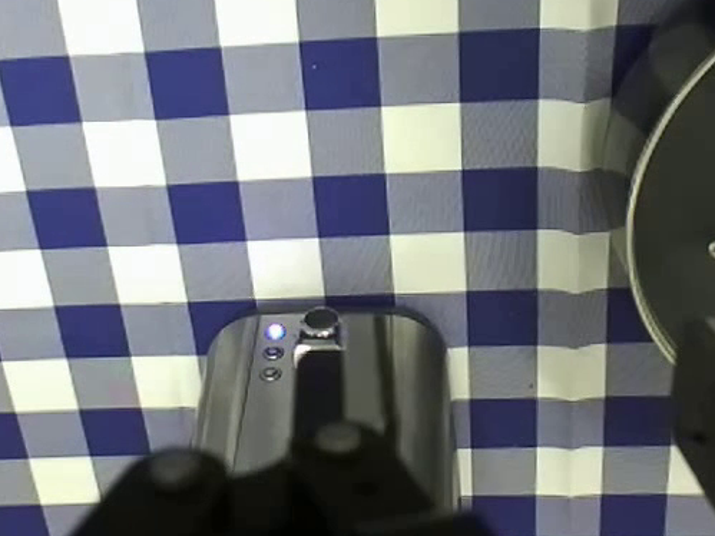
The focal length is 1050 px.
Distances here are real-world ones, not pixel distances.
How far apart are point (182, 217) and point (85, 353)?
12.4 cm

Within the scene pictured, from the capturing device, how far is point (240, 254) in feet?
2.086

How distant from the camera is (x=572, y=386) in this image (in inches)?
26.19

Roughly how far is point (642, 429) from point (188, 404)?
0.295m

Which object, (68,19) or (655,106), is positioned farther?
(68,19)

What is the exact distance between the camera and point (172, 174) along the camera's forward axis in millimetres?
613

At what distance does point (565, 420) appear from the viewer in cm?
67.8

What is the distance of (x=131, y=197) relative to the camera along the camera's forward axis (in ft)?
2.040

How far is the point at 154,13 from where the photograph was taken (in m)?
0.566

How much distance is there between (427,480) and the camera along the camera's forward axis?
525mm

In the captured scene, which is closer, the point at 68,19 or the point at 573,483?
the point at 68,19

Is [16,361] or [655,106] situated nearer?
[655,106]

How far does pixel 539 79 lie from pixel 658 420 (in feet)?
0.796

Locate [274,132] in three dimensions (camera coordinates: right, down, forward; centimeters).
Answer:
(-4.7, -7.7, 59.6)

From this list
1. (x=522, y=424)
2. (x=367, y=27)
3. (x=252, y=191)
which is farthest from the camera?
(x=522, y=424)

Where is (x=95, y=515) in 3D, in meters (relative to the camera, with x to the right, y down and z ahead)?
(-0.027, 0.026, 0.110)

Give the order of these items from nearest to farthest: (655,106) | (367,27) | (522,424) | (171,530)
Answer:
1. (171,530)
2. (655,106)
3. (367,27)
4. (522,424)

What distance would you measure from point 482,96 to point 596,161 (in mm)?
76

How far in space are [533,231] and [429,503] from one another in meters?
0.515

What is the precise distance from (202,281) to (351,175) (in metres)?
0.118

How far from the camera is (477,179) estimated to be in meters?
0.603

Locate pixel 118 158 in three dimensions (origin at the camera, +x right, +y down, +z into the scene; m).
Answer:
(-0.140, -0.064, 0.610)

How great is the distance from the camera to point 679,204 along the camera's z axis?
0.479 metres
